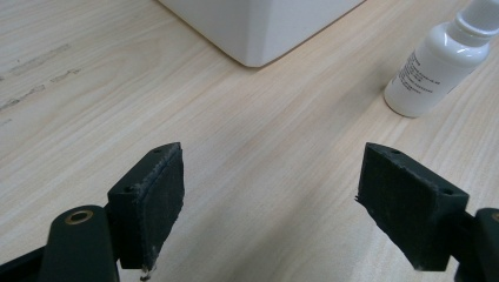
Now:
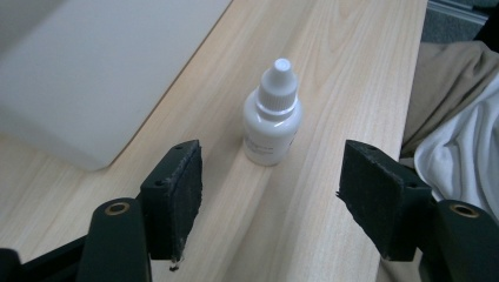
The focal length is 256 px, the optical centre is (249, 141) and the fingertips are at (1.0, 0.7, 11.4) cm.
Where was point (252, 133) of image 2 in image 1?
[427, 59]
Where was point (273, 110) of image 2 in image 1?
[475, 27]
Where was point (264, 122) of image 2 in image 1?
[449, 45]
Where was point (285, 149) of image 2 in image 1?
[442, 95]
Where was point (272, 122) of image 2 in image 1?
[460, 46]
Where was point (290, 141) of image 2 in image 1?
[456, 83]
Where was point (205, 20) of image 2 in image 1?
out of view
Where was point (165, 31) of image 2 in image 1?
out of view
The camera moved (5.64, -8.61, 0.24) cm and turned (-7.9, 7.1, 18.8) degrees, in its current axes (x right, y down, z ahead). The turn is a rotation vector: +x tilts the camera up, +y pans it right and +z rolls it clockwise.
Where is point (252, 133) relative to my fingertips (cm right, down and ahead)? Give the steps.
Match in image 1: (427, 59)
Lens distortion: small
Corrected for the turn = (427, 59) rotated by (7.9, -7.1, -18.8) degrees = (354, -23)
Parallax in y = -23 - 133 = -156 px
Pixels from centre = -23 - 141 = -164 px
Depth = (focal length · move down - pixels from centre · move ahead) / parallax = (256 · (-8.61) - (-164) · 0.24) / (-156) = (-2204.16 - (-39.36)) / (-156) = -2164.8 / (-156) = 13.9 cm
Right of the camera = (x - centre x) · depth / focal length = (252 - 249) · 13.9 / 256 = 0.2 cm
Down from the camera = (y - centre y) · depth / focal length = (133 - 141) · 13.9 / 256 = -0.4 cm
From the fingertips = (right, down, depth) - fingertips = (0.2, -0.4, 13.9) - (1.0, 0.7, 11.4) = (-0.8, -1.1, 2.5) cm
Is that point where the fingertips would close? no
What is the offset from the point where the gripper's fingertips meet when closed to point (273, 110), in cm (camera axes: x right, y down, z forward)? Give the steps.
Match in image 1: (475, 27)
Lens distortion: small
Corrected for the turn = (475, 27) rotated by (7.9, -7.1, -18.8) degrees = (389, -69)
Parallax in y = -69 - 110 = -179 px
Pixels from centre = -69 - 141 = -210 px
Depth = (focal length · move down - pixels from centre · move ahead) / parallax = (256 · (-8.61) - (-210) · 0.24) / (-179) = (-2204.16 - (-50.4)) / (-179) = -2153.76 / (-179) = 12.0 cm
Right of the camera = (x - centre x) · depth / focal length = (273 - 249) · 12.0 / 256 = 1.1 cm
Down from the camera = (y - centre y) · depth / focal length = (110 - 141) · 12.0 / 256 = -1.5 cm
From the fingertips = (right, down, depth) - fingertips = (1.1, -1.5, 12.0) - (1.0, 0.7, 11.4) = (0.1, -2.2, 0.6) cm
Is that point where the fingertips would close? no
